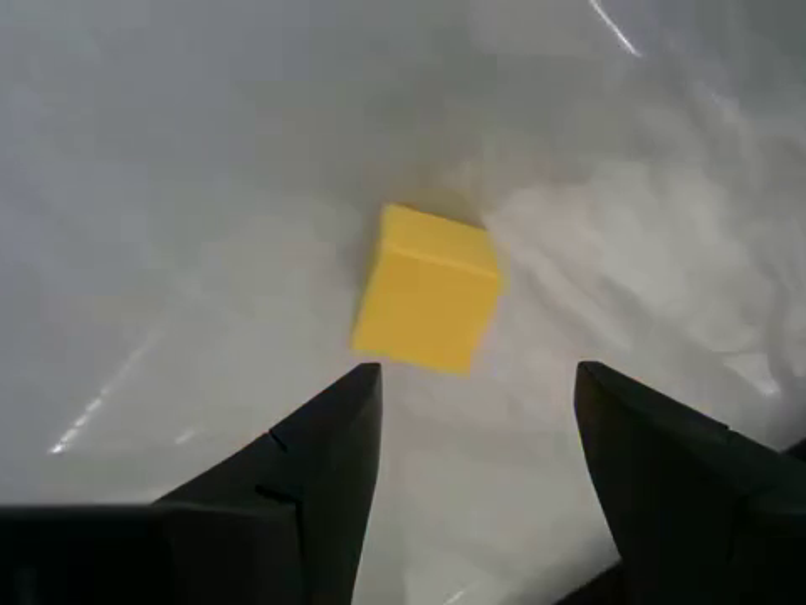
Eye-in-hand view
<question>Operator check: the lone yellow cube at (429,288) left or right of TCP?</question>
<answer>left</answer>
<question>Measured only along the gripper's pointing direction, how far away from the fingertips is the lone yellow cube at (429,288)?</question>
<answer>approx. 1.7 cm</answer>
